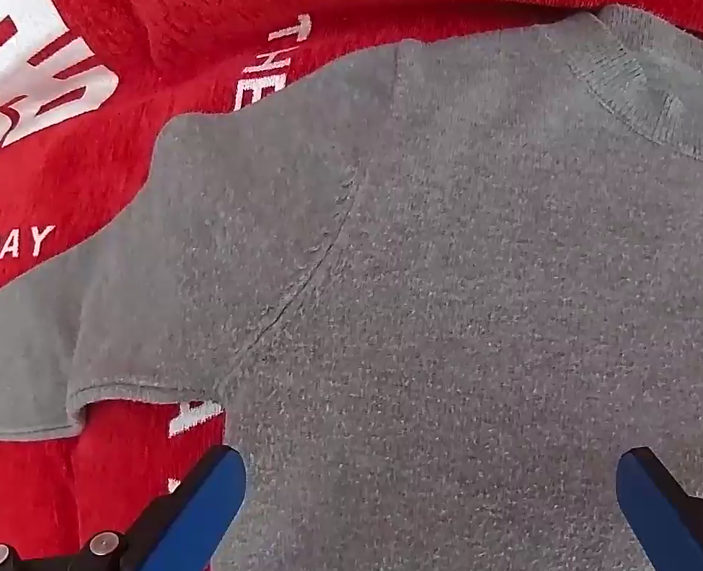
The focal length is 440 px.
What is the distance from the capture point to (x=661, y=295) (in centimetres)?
13.4

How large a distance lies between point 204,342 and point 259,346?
1.04 inches

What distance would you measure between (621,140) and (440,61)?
0.300 ft

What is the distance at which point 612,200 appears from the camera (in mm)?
150

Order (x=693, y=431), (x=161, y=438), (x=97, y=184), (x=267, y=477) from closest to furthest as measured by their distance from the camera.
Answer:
(x=693, y=431) → (x=267, y=477) → (x=161, y=438) → (x=97, y=184)

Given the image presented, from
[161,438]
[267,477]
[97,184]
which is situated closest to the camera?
[267,477]

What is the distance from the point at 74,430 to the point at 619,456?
0.952 ft

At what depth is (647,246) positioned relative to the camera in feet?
0.461

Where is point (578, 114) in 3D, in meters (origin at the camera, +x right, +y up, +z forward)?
(0.095, 0.077, 0.165)

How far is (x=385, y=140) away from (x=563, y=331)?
0.352 ft

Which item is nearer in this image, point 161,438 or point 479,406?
point 479,406

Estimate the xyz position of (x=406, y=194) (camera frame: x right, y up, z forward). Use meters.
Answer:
(0.021, 0.036, 0.174)

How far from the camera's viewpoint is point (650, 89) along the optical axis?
157 mm

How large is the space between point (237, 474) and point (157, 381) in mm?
91

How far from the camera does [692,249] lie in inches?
5.27

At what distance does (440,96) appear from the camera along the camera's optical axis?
0.184m

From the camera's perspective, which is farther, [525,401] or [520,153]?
[520,153]

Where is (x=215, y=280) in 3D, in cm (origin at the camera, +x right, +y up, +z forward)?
(-5.8, 0.3, 18.3)

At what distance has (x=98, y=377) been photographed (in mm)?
194

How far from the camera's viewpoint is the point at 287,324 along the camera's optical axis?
0.170 m

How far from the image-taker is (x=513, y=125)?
172 millimetres

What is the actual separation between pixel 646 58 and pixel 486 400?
6.90 inches
